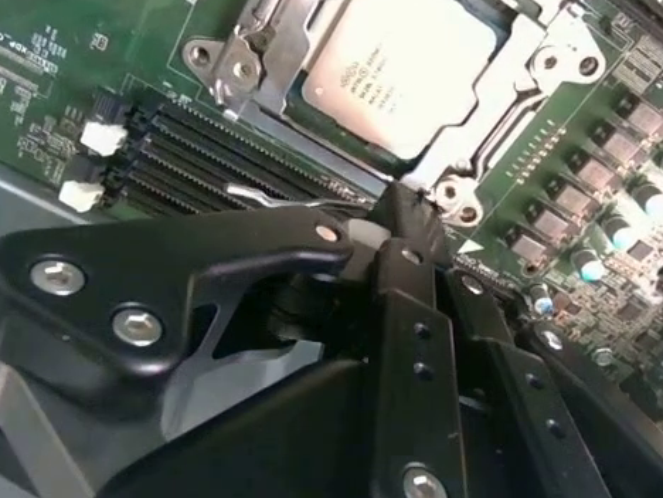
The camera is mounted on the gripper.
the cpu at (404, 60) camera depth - 6 inches
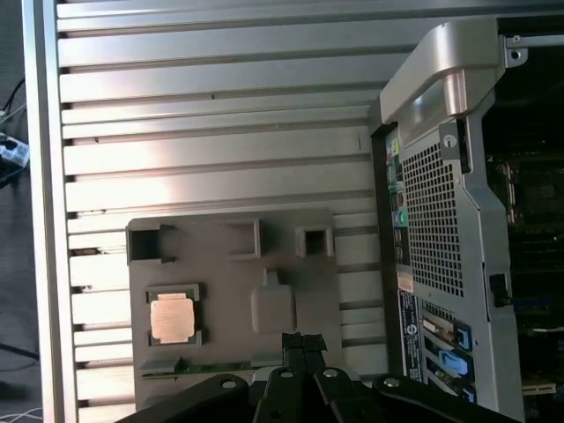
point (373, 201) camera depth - 15 inches
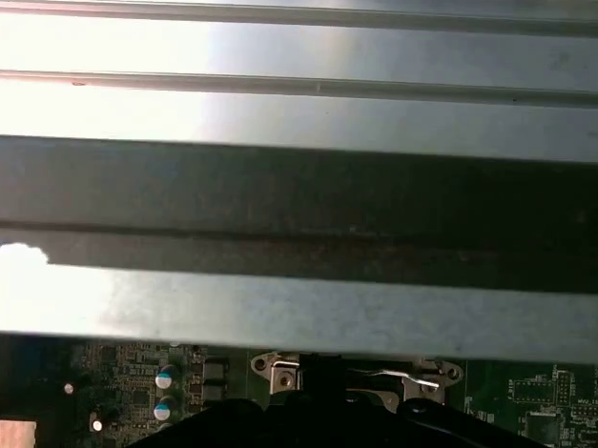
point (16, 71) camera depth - 8 inches
